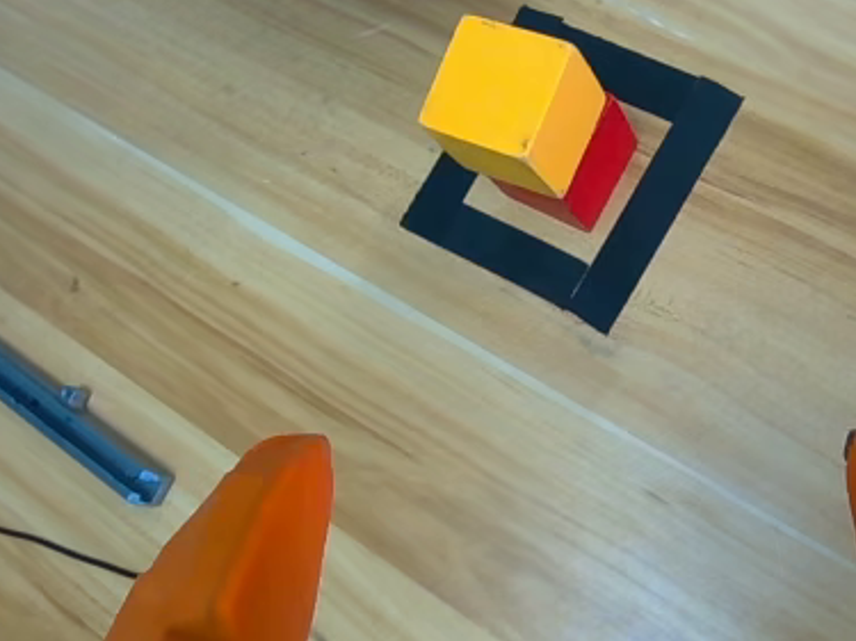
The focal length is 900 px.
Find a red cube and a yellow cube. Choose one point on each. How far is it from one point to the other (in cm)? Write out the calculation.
Red cube: at (612, 144), depth: about 32.2 cm
Yellow cube: at (517, 99), depth: about 27.1 cm
Offset in the image plane: about 3.2 cm
Depth offset = 32.2 - 27.1 = 5.1 cm
Distance = sqrt(offset in the image plane^2 + depth offset^2) = sqrt(3.2^2 + 5.1^2) = 6.0 cm
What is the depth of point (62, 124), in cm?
43.1
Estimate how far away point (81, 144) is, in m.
0.426
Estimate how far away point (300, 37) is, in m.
0.396
